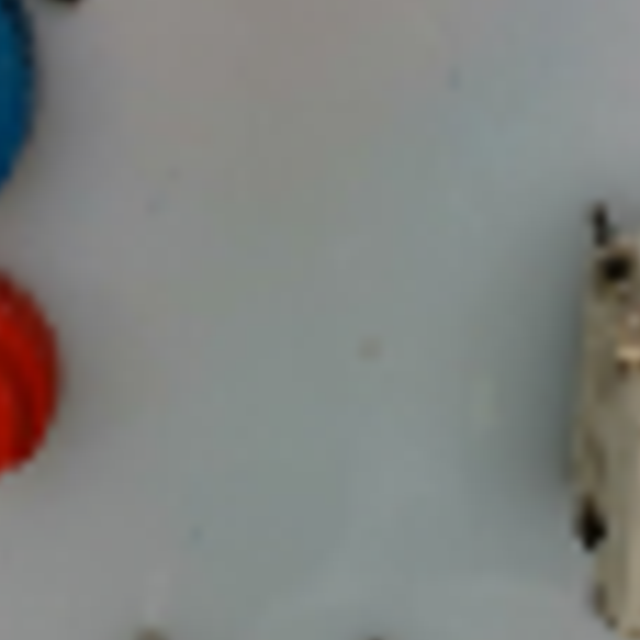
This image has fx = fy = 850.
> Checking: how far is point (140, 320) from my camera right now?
333 millimetres
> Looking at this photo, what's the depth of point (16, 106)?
316 millimetres
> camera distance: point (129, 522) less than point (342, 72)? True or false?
False
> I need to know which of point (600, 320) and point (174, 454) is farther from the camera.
Point (174, 454)
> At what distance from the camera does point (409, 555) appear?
355 millimetres
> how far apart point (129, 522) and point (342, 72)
209 millimetres
